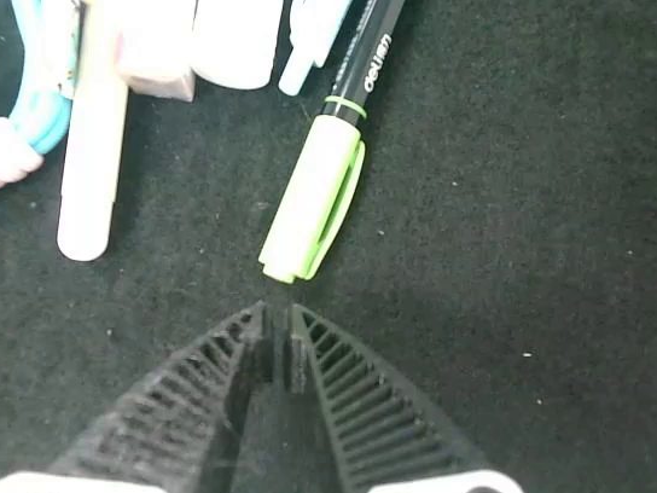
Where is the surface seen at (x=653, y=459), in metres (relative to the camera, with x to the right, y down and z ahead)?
(0.080, 0.052, 0.138)

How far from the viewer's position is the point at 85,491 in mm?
73

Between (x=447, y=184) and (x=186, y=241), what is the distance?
6.9cm

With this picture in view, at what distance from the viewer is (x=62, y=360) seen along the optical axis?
13.9cm

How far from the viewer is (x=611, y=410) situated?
139 millimetres

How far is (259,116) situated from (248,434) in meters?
0.082

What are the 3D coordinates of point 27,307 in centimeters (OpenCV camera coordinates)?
(-7.8, 1.6, 14.0)

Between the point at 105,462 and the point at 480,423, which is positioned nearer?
the point at 105,462

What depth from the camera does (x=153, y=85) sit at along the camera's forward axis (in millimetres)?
139

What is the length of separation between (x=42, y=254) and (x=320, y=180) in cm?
7.5

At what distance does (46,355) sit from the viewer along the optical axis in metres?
0.139

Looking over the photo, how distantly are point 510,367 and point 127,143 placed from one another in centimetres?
11.4

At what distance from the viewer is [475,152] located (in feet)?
0.468

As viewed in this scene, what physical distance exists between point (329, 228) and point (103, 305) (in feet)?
0.200

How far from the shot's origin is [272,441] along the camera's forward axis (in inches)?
5.42

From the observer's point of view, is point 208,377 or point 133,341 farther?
point 133,341

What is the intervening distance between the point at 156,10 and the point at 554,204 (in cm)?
11.1

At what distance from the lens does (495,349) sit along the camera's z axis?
0.456 feet

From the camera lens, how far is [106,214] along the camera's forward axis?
0.453 ft

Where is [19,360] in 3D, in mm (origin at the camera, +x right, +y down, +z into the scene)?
(-79, 29, 139)
